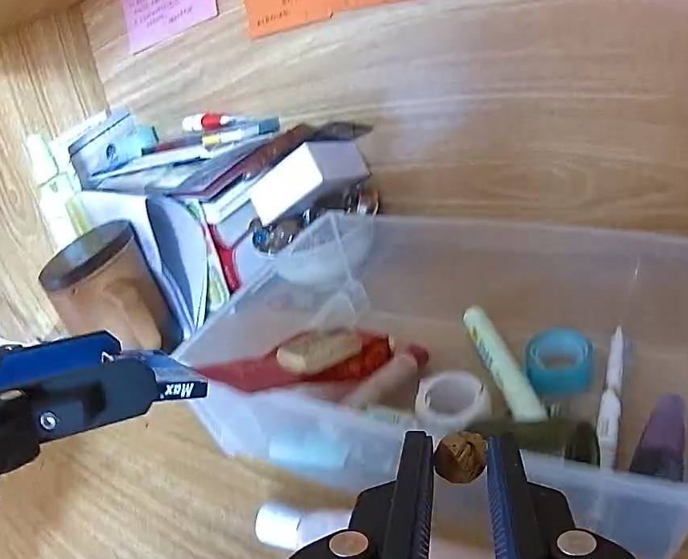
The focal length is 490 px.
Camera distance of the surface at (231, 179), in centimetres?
Approx. 39 cm
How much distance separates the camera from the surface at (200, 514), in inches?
Approx. 10 in
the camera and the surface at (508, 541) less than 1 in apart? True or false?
False
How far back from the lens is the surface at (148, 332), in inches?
Approx. 13 in
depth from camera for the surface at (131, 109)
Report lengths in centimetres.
Approx. 54 cm
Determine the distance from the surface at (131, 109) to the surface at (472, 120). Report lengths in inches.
Approx. 16 in
